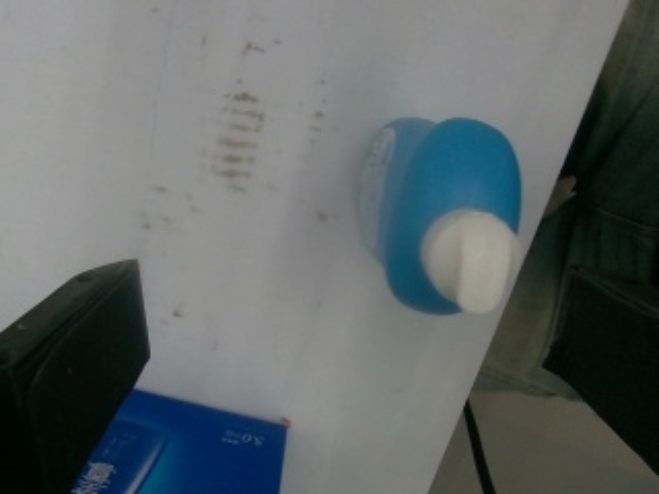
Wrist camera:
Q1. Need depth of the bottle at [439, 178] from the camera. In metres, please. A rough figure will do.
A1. The camera is 0.18m from the bottle at [439, 178].

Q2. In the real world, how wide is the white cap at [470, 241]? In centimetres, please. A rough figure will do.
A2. Looks like 3cm.

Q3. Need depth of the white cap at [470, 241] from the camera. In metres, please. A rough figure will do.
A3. The depth is 0.15m.

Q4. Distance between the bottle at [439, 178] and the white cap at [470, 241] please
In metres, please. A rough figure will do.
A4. I'd say 0.04m.

